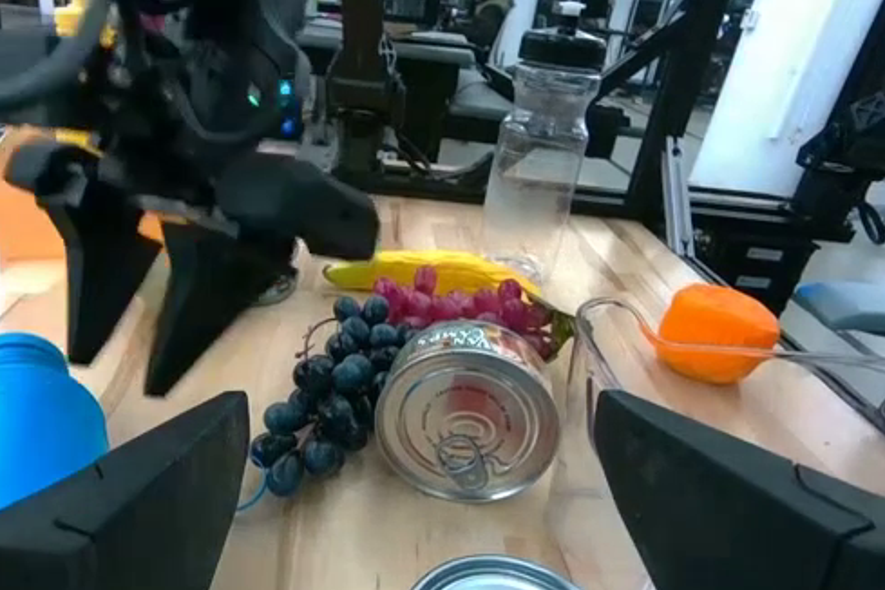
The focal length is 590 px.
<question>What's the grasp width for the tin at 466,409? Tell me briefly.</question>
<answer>The width of the tin at 466,409 is 0.081 meters.</answer>
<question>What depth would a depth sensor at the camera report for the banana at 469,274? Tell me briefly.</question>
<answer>From the viewpoint of this photo, the banana at 469,274 is 0.463 meters away.</answer>
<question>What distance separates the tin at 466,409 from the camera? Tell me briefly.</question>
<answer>From the lens, the tin at 466,409 is about 0.269 meters away.</answer>
